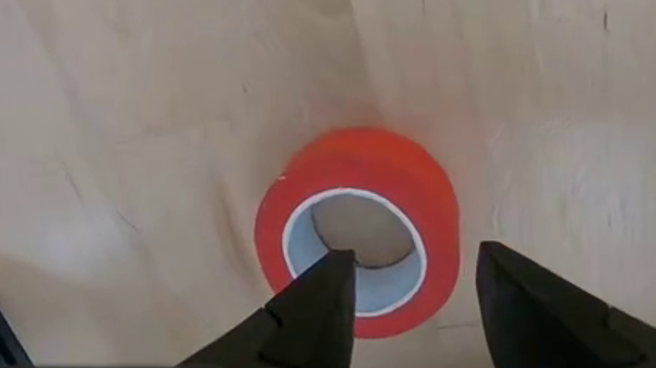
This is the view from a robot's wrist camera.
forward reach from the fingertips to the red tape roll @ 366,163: 2.9 centimeters
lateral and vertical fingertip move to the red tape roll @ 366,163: left by 1.0 centimeters, up by 1.3 centimeters
